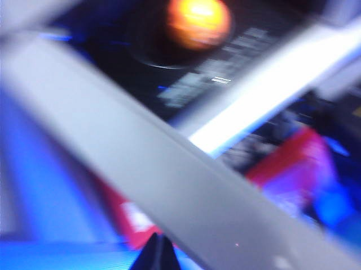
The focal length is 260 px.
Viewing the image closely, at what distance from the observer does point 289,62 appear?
391 millimetres

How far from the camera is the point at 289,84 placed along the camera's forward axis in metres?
0.372

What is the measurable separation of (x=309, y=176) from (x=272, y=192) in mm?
91

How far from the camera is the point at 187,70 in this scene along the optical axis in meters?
0.392

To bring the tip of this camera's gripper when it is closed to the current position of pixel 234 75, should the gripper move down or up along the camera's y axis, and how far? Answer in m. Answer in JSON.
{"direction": "up", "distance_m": 0.126}

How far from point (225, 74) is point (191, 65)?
0.053 meters

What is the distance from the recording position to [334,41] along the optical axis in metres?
0.395

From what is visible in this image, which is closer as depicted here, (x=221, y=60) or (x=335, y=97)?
(x=221, y=60)

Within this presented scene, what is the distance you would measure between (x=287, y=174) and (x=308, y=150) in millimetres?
69

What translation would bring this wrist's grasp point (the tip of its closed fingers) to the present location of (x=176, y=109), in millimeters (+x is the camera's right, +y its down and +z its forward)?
(-4, -77, 281)

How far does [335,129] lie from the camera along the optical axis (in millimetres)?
614

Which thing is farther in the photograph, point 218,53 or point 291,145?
point 291,145

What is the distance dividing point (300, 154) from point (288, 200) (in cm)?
13.0

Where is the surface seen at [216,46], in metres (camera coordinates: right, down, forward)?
(0.048, -0.138, 0.399)

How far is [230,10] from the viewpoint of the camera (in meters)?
0.417

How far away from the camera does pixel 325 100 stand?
2.040ft

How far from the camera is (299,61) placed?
393mm

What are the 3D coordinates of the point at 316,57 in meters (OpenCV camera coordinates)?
(0.199, -0.119, 0.391)

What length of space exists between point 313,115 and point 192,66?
0.394 m

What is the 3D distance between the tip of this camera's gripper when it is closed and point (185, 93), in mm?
305

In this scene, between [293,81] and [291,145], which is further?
[291,145]

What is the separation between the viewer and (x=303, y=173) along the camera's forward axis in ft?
1.864

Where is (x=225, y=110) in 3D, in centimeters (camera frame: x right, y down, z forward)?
(5.7, -3.5, 36.5)
